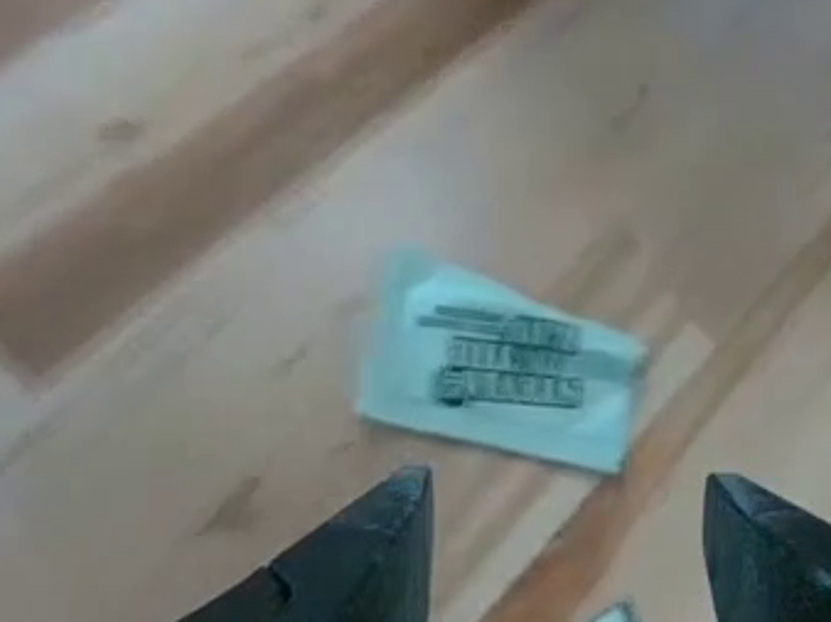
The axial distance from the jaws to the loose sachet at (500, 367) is 6.1 cm.
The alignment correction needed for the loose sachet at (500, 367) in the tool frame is 1.2 cm left and 0.0 cm up.
